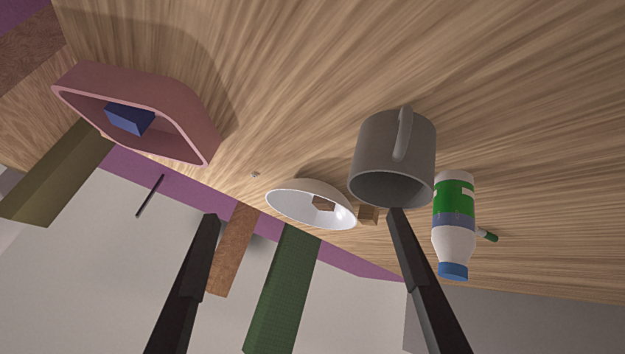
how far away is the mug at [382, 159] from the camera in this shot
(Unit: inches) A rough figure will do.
9
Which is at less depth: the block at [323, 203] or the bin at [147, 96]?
bin
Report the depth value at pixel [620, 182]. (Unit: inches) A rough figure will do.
10
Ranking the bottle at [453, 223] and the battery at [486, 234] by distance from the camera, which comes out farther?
battery
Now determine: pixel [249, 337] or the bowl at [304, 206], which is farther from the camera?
pixel [249, 337]
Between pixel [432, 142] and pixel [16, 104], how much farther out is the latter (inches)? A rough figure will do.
32
